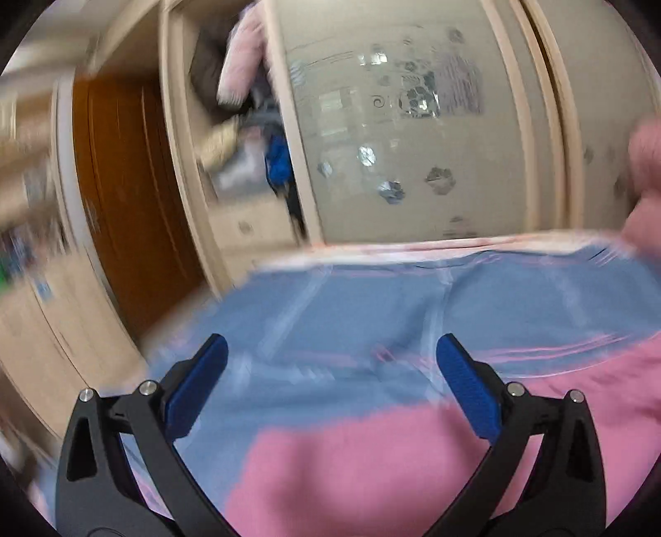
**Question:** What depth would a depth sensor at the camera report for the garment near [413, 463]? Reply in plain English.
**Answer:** Along the camera's viewing axis, the garment near [413, 463] is 17.7 cm out.

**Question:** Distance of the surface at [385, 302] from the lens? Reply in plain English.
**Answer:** From the look of it, the surface at [385, 302] is 47.6 cm from the camera.

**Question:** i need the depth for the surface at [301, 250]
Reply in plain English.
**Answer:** In camera coordinates, the surface at [301, 250] has a depth of 94.6 cm.

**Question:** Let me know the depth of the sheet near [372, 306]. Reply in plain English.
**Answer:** The sheet near [372, 306] appears at a camera distance of 47.5 cm.

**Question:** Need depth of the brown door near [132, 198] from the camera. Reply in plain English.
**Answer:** The brown door near [132, 198] has a depth from the camera of 132.7 cm.

